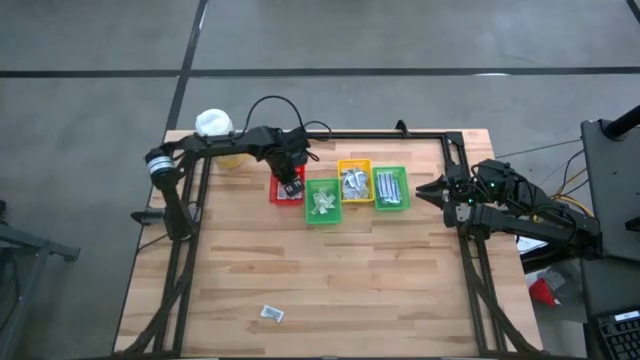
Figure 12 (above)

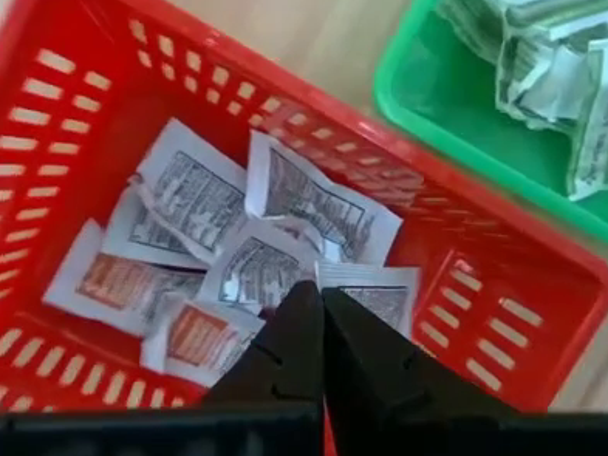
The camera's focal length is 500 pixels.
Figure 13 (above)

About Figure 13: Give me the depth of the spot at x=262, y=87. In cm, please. 11.0 cm, roughly.
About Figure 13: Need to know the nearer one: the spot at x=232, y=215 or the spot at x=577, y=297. Closer: the spot at x=577, y=297
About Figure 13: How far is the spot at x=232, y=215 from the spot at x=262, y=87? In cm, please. Somewhere around 5.3 cm.
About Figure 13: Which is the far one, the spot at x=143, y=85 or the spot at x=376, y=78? That's the spot at x=143, y=85.
